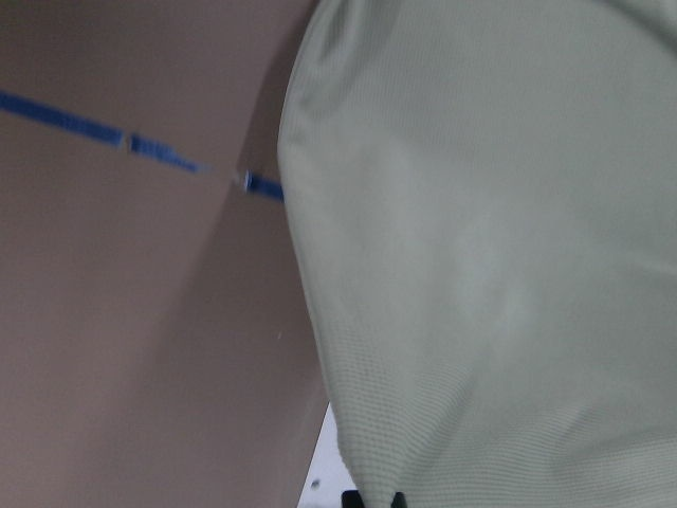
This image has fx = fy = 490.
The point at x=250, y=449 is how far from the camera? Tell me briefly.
Around 340 mm.
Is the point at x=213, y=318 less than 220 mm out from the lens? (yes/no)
no
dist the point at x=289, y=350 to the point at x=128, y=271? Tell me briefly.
roughly 115 mm
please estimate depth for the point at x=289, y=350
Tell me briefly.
About 334 mm from the camera.
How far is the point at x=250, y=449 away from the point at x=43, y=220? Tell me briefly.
That's roughly 198 mm.
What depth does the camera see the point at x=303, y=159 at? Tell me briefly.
About 311 mm from the camera.
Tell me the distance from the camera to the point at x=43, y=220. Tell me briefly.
The camera is 290 mm from the point at x=43, y=220.
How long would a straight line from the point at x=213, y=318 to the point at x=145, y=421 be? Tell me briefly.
Roughly 82 mm.
